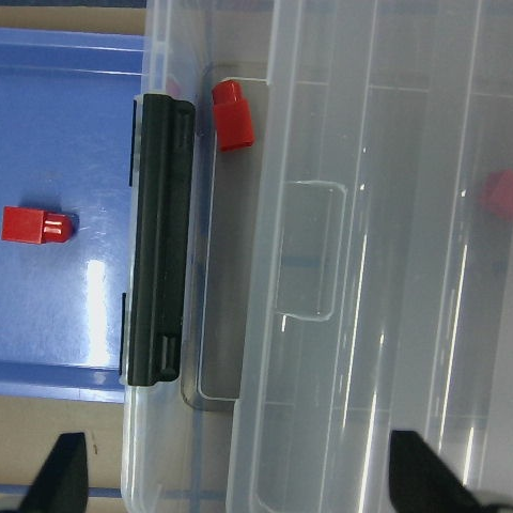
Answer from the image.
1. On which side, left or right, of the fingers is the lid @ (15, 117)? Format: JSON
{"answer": "left"}
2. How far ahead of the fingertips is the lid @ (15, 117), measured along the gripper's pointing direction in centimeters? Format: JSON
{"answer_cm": 32.5}
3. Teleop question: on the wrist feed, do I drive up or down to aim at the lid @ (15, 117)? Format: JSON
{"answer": "up"}
